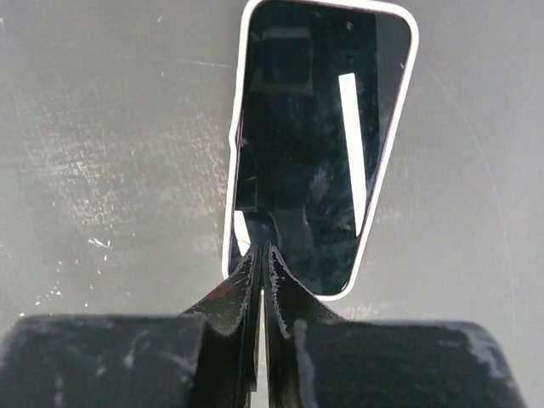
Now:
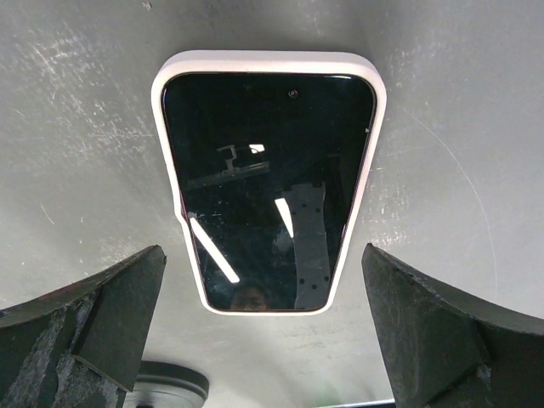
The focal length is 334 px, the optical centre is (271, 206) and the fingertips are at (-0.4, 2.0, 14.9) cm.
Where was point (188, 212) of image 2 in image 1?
[241, 139]
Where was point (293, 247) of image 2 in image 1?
[326, 195]
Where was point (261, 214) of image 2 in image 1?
[305, 148]
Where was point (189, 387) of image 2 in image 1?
out of view
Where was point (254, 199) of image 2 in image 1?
[302, 129]
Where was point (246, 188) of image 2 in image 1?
[297, 116]
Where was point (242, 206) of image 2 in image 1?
[290, 138]
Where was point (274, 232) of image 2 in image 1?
[312, 172]
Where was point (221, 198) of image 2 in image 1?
[273, 125]
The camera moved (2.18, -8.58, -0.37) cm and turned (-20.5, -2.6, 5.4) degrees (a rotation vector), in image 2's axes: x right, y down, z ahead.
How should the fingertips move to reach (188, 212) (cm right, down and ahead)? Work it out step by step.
Match in image 1: (241, 139)
Lens distortion: small
Without the rotation = (241, 139) rotated by (20.5, 2.6, -5.4) degrees = (240, 2)
Shift in y = 2 − 212 = -210 px
Pixels from centre = 2 − 206 = -204 px
Depth = (focal length × move down − pixels from centre × move ahead) / shift = (334 × (-8.58) − (-204) × (-0.37)) / (-210) = (-2865.72 − 75.48) / (-210) = -2941.2 / (-210) = 14.0 cm
Right of the camera = (x − centre x) × depth / focal length = (188 − 271) × 14.0 / 334 = -3.5 cm
Down from the camera = (y − centre y) × depth / focal length = (212 − 206) × 14.0 / 334 = 0.3 cm
Offset = (right, down, depth) − fingertips = (-3.5, 0.3, 14.0) − (-0.4, 2.0, 14.9) = (-3.1, -1.7, -0.9) cm
Between the fingers? maybe
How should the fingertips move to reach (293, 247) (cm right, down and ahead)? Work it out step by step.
Match in image 1: (326, 195)
Lens distortion: small
Without the rotation = (326, 195) rotated by (20.5, 2.6, -5.4) degrees = (340, 61)
Shift in y = 61 − 247 = -186 px
Pixels from centre = 61 − 206 = -145 px
Depth = (focal length × move down − pixels from centre × move ahead) / shift = (334 × (-8.58) − (-145) × (-0.37)) / (-186) = (-2865.72 − 53.65) / (-186) = -2919.37 / (-186) = 15.7 cm
Right of the camera = (x − centre x) × depth / focal length = (293 − 271) × 15.7 / 334 = 1.0 cm
Down from the camera = (y − centre y) × depth / focal length = (247 − 206) × 15.7 / 334 = 1.9 cm
Offset = (right, down, depth) − fingertips = (1.0, 1.9, 15.7) − (-0.4, 2.0, 14.9) = (1.4, -0.1, 0.8) cm
Between the fingers? maybe
